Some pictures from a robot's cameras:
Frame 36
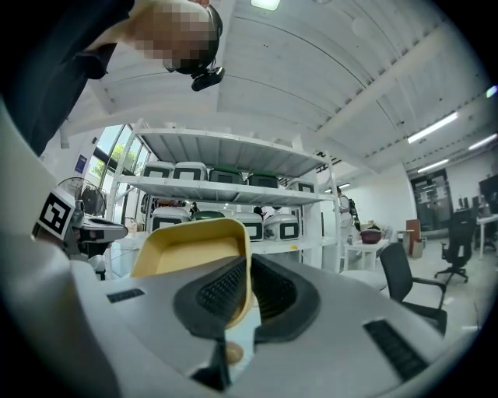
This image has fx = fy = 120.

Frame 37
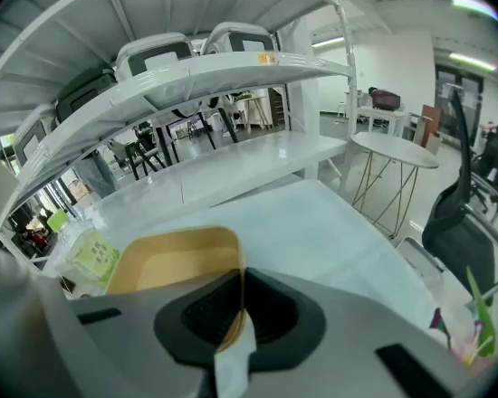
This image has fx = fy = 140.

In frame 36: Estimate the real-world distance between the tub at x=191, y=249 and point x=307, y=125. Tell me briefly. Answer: 246.6 centimeters or so.
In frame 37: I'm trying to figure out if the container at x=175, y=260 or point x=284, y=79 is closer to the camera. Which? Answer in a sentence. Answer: The container at x=175, y=260 is closer.
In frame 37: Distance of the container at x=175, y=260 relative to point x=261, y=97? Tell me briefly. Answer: Looks like 336.7 centimeters.
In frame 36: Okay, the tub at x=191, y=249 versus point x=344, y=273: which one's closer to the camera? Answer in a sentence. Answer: That's the tub at x=191, y=249.
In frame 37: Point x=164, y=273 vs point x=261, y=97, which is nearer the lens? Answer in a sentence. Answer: The closer one is point x=164, y=273.
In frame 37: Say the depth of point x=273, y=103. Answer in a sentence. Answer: The depth is 277.4 centimeters.
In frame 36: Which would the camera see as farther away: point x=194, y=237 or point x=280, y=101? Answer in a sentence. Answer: It's point x=280, y=101.
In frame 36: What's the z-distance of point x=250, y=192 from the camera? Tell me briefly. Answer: Estimated at 80.6 centimeters.
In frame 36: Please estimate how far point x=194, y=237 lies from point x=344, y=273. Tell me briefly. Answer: Best guess: 141.2 centimeters.
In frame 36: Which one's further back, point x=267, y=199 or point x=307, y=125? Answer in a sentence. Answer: Point x=307, y=125 is more distant.
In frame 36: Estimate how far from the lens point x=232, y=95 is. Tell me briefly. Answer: Close to 134.3 centimeters.
